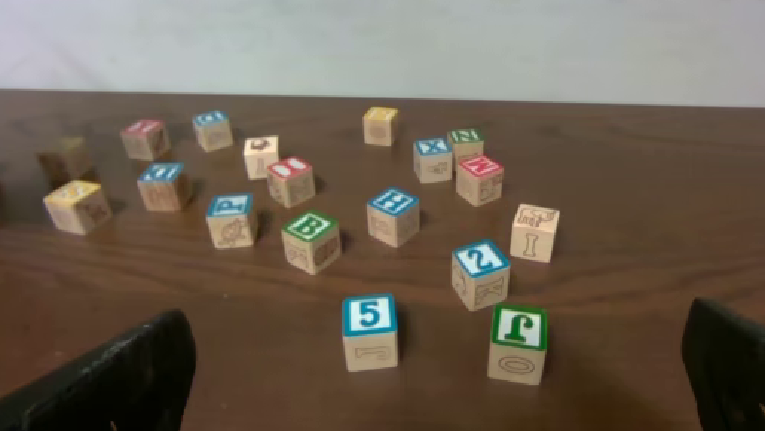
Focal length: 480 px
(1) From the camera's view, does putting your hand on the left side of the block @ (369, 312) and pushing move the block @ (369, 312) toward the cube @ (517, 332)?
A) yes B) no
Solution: A
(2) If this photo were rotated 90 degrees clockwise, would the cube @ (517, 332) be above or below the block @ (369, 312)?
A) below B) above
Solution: A
